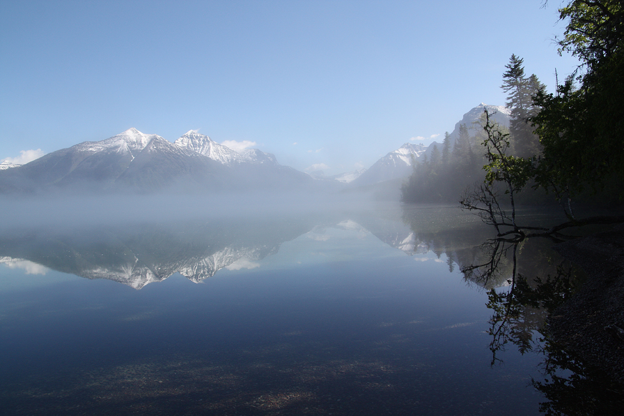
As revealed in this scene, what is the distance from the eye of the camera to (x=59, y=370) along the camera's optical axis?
40.3 feet

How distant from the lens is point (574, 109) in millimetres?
18266

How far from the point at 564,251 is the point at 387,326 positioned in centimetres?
1886

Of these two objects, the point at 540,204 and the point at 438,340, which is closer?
the point at 438,340

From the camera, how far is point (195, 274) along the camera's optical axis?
27.6m

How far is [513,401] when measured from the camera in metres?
8.62

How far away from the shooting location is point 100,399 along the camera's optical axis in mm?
10219

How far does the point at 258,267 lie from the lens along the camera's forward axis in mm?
28891

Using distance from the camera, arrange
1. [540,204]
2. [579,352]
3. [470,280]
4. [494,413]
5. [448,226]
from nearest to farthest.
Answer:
[494,413] → [579,352] → [470,280] → [448,226] → [540,204]

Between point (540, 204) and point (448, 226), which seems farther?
point (540, 204)

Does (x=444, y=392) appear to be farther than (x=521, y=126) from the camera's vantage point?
No

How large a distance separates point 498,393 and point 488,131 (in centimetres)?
1798

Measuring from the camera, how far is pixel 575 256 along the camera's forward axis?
2166 cm

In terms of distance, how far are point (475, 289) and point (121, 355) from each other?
19474 millimetres

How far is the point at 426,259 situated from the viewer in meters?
27.8

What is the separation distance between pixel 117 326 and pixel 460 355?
1742cm

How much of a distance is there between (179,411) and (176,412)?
0.09 meters

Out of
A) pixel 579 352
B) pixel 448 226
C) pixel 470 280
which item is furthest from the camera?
pixel 448 226

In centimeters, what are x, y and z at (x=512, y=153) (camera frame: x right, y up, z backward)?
(4678, 1280, -6994)

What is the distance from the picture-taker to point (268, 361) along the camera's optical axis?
11.8 metres

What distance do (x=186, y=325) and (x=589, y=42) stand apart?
32338 millimetres

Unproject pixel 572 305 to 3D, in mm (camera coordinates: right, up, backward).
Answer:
(11482, -4318, -13219)

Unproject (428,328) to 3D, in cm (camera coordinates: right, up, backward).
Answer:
(541, -560, -1394)
